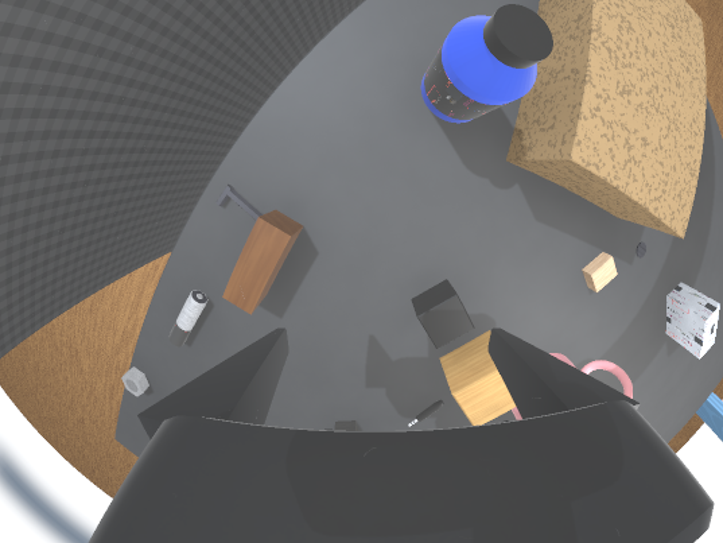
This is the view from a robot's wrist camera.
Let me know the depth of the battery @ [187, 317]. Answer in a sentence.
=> The distance between the lens and the battery @ [187, 317] is 24.5 centimeters.
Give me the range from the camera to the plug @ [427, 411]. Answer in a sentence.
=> From the look of it, the plug @ [427, 411] is 28.6 centimeters from the camera.
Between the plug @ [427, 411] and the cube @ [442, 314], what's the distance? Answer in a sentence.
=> The cube @ [442, 314] lies at a distance from the plug @ [427, 411] of about 13.3 centimeters.
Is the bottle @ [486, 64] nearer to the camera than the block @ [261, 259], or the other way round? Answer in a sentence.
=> Of the two, the block @ [261, 259] and the bottle @ [486, 64], the one nearest the camera is the bottle.
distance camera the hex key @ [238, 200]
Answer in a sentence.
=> The camera is separated from the hex key @ [238, 200] by 22.3 centimeters.
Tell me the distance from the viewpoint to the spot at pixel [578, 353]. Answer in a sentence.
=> In camera coordinates, the spot at pixel [578, 353] has a depth of 27.1 centimeters.
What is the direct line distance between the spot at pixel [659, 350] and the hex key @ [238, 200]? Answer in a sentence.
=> distance from the spot at pixel [659, 350] to the hex key @ [238, 200] is roughly 56.3 centimeters
